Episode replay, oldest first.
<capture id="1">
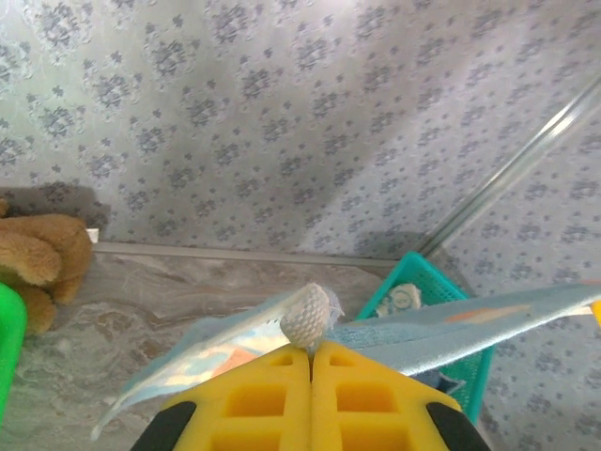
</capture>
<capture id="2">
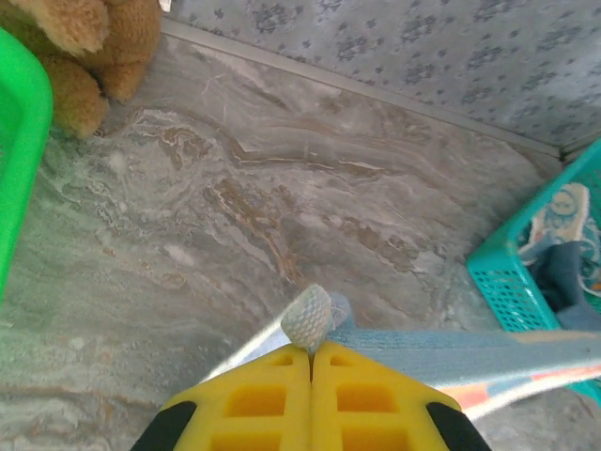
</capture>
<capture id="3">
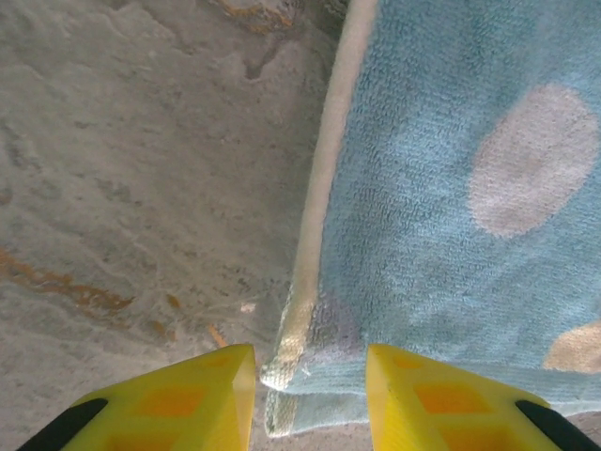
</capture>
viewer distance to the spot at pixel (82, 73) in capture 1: 17.5 in
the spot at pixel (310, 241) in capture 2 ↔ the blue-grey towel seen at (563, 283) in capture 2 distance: 13.2 in
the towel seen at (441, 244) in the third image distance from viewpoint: 4.4 in
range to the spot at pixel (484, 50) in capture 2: 19.4 in
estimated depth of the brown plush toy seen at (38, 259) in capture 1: 18.1 in
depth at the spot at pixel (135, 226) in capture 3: 3.6 in
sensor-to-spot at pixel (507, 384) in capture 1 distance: 31.0 in
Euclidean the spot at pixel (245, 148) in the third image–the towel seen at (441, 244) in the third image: 2.5 in
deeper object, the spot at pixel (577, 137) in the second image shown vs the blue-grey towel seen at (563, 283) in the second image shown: the spot at pixel (577, 137) in the second image shown
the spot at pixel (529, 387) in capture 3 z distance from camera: 5.6 in
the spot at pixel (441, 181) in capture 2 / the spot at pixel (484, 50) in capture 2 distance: 7.2 in
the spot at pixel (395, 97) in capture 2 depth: 21.9 in
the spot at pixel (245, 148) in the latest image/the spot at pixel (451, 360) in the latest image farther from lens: the spot at pixel (451, 360) in the latest image
